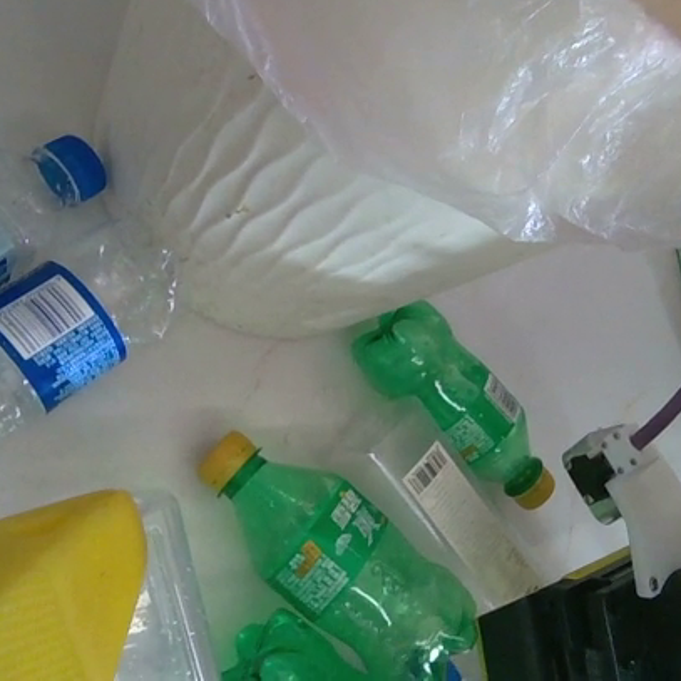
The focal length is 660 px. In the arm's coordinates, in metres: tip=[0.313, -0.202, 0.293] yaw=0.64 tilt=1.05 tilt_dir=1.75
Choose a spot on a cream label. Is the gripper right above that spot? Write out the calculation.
Cream label: at (450, 497)
Where the gripper would land: (47, 570)
Offset right in the picture ≈ 0.187 m
Offset up in the picture ≈ 0.038 m
Picture right, in the arm's axes = (cos(yaw), sin(yaw)) = (cos(0.64), sin(0.64)) = (0.802, 0.597)
Picture up, in the arm's axes = (-sin(yaw), cos(yaw)) = (-0.597, 0.802)
Move = offset right · picture right + offset up · picture up = 0.187 · (0.802, 0.597) + 0.038 · (-0.597, 0.802) = (0.127, 0.142) m
Goal = tip + move = (0.313, -0.202) + (0.127, 0.142) = (0.440, -0.060) m
Distance to move = √(0.127² + 0.142²) = 0.191 m
Lined up (within 0.02 m)? 0.191 ≥ 0.02, so no
